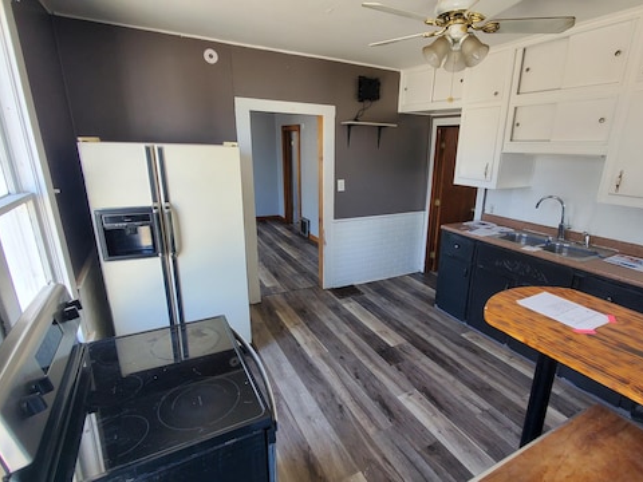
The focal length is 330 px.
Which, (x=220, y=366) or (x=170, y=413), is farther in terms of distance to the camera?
(x=220, y=366)

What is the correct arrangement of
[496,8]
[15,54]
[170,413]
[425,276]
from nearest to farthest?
[170,413]
[15,54]
[496,8]
[425,276]

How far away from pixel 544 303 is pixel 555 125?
68.8 inches

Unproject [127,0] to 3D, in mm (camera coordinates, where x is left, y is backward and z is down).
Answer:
(1220, -2243, -1535)

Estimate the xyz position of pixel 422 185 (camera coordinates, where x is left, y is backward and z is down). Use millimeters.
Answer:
(-1348, -4268, -733)

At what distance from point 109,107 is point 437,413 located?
335cm

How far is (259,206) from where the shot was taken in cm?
733

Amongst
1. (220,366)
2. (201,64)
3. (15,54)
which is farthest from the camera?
(201,64)

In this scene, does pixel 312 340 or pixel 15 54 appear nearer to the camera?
pixel 15 54

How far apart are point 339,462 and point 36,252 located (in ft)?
6.29

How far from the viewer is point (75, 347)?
1216mm

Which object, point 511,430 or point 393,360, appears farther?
point 393,360

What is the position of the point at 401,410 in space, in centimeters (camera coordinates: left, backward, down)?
(-54, -219, 114)

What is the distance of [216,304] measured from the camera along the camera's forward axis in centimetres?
271

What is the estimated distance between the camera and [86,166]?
7.12ft

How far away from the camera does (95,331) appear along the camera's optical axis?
2504 mm

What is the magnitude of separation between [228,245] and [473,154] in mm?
2341

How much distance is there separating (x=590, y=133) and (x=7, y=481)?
3148 mm

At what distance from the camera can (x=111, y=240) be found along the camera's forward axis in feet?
7.74

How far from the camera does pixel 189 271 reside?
2568 mm

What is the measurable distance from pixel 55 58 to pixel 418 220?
381 centimetres

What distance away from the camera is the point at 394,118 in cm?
391

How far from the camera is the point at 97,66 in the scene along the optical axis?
8.88ft
